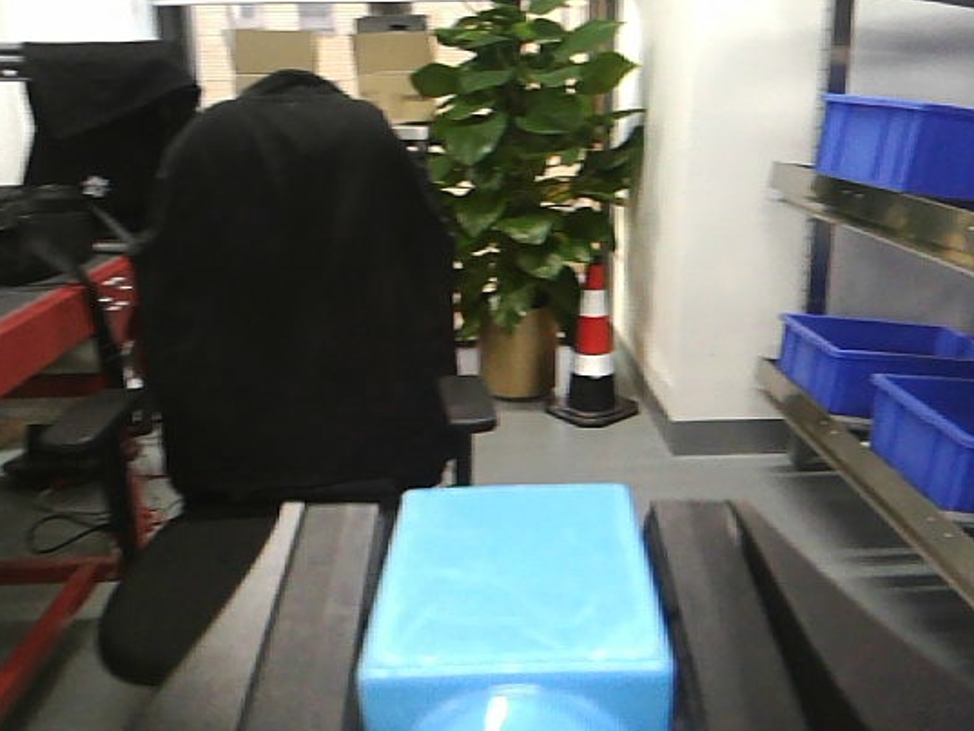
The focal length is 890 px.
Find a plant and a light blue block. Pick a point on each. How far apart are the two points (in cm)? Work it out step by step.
Plant: pixel (530, 171), depth ≈ 282.2 cm
Light blue block: pixel (517, 644), depth ≈ 8.3 cm
Difference in the image plane ≈ 51.9 cm
Depth difference = 282.2 - 8.3 = 273.9 cm
Distance = √(difference in the image plane² + depth difference²) = √(51.9² + 273.9²) = 278.8 cm
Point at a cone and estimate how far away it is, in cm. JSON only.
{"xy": [594, 403], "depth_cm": 287.7}
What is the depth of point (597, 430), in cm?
279.2
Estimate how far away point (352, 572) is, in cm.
9.4
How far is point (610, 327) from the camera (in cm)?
291.2
